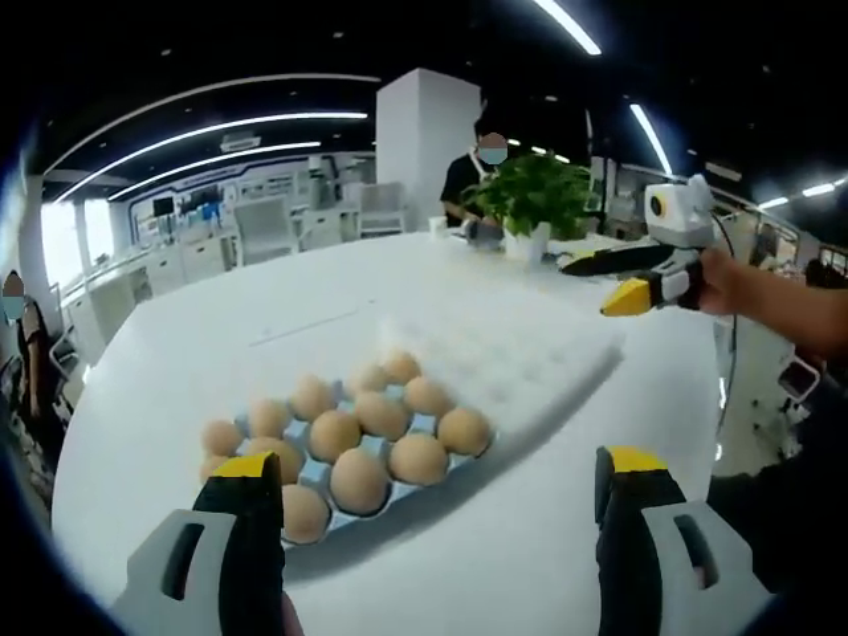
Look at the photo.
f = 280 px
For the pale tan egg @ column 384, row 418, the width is 4.4 centimeters.
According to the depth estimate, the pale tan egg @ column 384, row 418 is 20.8 centimeters from the camera.
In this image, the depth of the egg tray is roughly 16.7 centimeters.
